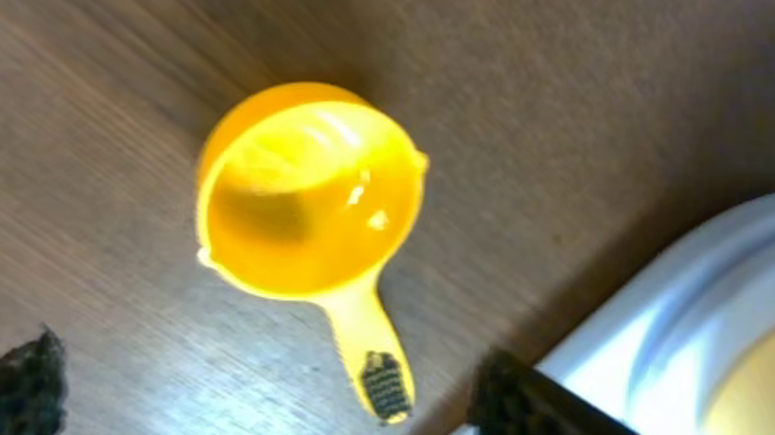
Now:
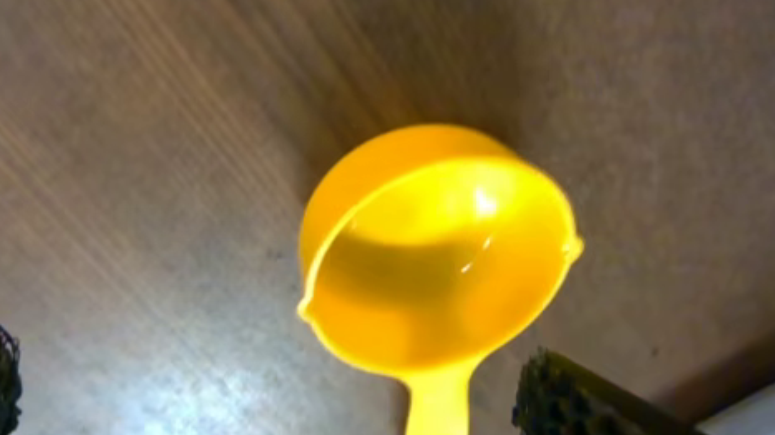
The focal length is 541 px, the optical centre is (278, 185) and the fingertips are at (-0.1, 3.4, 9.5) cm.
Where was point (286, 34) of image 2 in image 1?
[149, 37]
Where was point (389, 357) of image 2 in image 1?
[299, 285]
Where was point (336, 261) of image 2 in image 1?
[229, 212]
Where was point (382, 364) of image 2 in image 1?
[293, 292]
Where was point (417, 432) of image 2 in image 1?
[349, 346]
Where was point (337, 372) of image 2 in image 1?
[276, 310]
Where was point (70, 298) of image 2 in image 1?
[34, 292]
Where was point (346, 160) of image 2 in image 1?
[215, 129]
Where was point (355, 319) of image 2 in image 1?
[262, 259]
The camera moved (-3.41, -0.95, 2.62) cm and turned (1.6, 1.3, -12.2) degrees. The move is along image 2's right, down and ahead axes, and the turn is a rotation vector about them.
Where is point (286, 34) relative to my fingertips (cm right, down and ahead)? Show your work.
Match in image 1: (149, 37)
Lens distortion: small
Without the rotation = (149, 37) rotated by (-1.6, -1.3, 12.2) degrees = (170, 27)
Parallax in x = 170 - 286 = -116 px
Pixels from centre = 170 - 278 = -108 px
Depth = (focal length × move right - pixels from centre × move ahead) / parallax = (541 × (-3.41) - (-108) × 2.62) / (-116) = (-1844.81 - (-282.96)) / (-116) = -1561.85 / (-116) = 13.5 cm
Right of the camera = (x - centre x) × depth / focal length = (286 - 278) × 13.5 / 541 = 0.2 cm
Down from the camera = (y - centre y) × depth / focal length = (34 - 185) × 13.5 / 541 = -3.8 cm
Offset = (right, down, depth) - fingertips = (0.2, -3.8, 13.5) - (-0.1, 3.4, 9.5) = (0.3, -7.2, 4.0) cm
If I closed now, would that point be between the fingertips? no
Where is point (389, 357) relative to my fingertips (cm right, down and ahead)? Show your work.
Match in image 1: (299, 285)
Lens distortion: small
Without the rotation = (299, 285) rotated by (-1.6, -1.3, 12.2) degrees = (264, 301)
Parallax in x = 264 - 389 = -125 px
Pixels from centre = 264 - 278 = -14 px
Depth = (focal length × move right - pixels from centre × move ahead) / parallax = (541 × (-3.41) - (-14) × 2.62) / (-125) = (-1844.81 - (-36.68)) / (-125) = -1808.13 / (-125) = 14.5 cm
Right of the camera = (x - centre x) × depth / focal length = (389 - 278) × 14.5 / 541 = 3.0 cm
Down from the camera = (y - centre y) × depth / focal length = (357 - 185) × 14.5 / 541 = 4.6 cm
Offset = (right, down, depth) - fingertips = (3.0, 4.6, 14.5) - (-0.1, 3.4, 9.5) = (3.1, 1.2, 5.0) cm
If I closed now, would that point be between the fingertips? no
